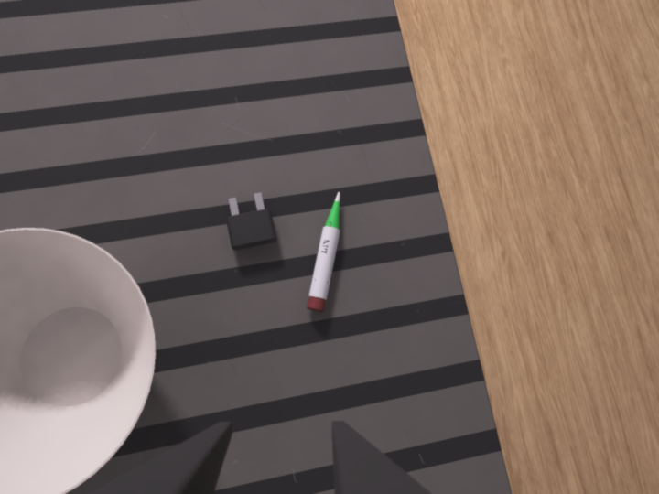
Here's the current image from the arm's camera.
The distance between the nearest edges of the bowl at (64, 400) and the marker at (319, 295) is 121 millimetres.
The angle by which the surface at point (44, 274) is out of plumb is 35 degrees.
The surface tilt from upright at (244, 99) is 90 degrees.
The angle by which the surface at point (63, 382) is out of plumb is 90 degrees.
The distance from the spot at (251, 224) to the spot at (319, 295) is 82 millimetres.
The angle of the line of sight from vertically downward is 12 degrees.
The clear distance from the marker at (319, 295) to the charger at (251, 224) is 36 millimetres.
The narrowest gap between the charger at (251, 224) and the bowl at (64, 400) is 86 millimetres.
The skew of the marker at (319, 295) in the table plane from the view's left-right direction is 79 degrees.
